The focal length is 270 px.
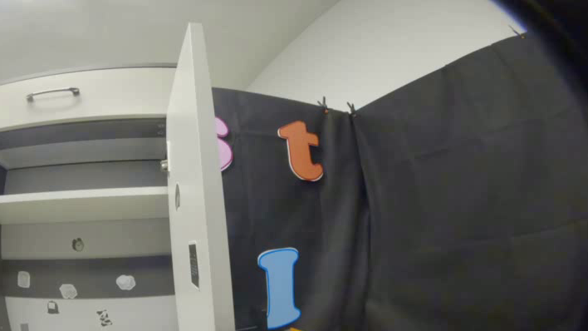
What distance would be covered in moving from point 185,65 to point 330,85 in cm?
133.0

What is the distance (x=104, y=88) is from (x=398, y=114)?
3.360 feet

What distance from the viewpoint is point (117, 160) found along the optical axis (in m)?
0.57

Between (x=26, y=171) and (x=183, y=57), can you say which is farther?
(x=26, y=171)

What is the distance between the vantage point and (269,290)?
0.77m

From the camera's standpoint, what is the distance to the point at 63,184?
48.7cm

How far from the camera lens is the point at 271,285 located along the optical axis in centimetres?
78.1

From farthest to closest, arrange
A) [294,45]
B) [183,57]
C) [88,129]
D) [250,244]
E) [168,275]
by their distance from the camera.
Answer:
[294,45]
[250,244]
[168,275]
[88,129]
[183,57]

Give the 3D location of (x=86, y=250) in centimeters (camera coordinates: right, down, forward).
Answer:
(-50.1, 22.0, 47.4)

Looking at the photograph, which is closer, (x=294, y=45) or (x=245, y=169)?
(x=245, y=169)

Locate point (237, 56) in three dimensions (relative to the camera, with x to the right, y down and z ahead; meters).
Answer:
(-0.360, -0.962, 1.894)

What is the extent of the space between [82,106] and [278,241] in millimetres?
718

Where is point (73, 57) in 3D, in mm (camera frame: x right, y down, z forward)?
(-1349, -970, 1246)

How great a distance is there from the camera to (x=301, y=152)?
102.8 cm

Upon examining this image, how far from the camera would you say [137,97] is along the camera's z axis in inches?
16.95

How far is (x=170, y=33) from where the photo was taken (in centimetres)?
145.2

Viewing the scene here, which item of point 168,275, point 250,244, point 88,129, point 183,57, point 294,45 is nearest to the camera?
point 183,57

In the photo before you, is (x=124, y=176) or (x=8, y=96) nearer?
(x=8, y=96)

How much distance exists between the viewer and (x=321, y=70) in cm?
157.1

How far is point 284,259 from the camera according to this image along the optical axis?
835 millimetres

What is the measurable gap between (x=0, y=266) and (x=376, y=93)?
1.58 metres

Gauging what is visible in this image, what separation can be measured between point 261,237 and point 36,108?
742 millimetres

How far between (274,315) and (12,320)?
0.82 m
